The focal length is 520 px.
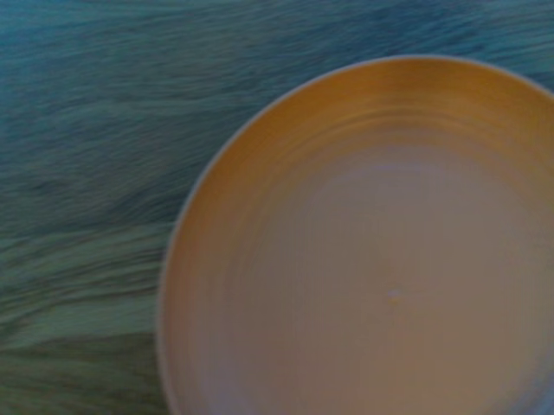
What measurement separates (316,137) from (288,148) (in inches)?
0.53

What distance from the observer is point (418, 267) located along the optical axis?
0.739ft

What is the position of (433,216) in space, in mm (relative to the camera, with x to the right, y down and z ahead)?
(66, 3, 229)

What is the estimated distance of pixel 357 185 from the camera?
0.767 feet

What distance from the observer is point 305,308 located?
0.23m

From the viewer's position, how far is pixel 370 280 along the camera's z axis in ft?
0.74

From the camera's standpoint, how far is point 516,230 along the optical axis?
0.23m

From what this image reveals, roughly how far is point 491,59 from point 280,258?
0.460 ft

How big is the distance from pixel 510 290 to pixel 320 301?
0.08 metres

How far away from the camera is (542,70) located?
249 mm

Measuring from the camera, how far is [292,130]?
23.3 centimetres

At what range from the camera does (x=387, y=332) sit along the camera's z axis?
0.22 metres

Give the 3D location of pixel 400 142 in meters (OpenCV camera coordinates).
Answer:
(0.052, -0.031, 0.233)

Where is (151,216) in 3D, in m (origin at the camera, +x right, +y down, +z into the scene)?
(-0.061, 0.003, 0.240)

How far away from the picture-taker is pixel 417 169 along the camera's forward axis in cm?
23.1

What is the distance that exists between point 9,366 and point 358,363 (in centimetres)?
15.1

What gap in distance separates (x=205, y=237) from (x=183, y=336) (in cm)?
4.4

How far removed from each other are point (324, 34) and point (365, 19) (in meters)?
0.02
